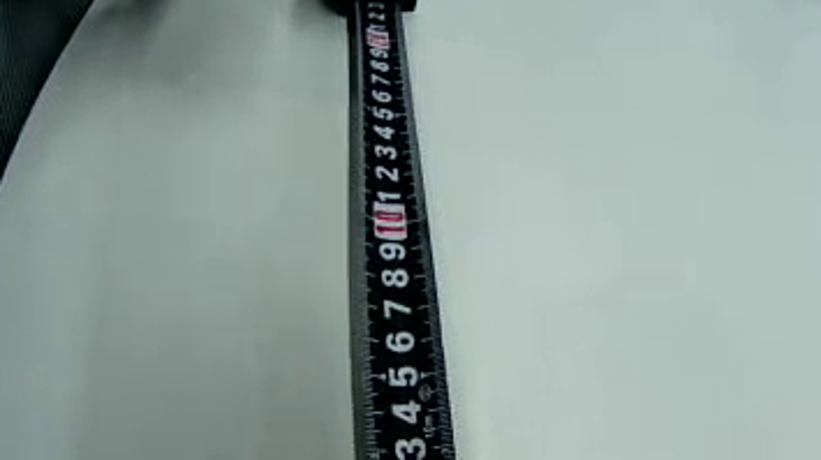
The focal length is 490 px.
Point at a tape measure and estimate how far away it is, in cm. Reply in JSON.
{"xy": [401, 396], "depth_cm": 12.8}
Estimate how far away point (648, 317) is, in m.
0.152
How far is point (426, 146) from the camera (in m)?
0.180
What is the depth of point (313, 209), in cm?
17.0
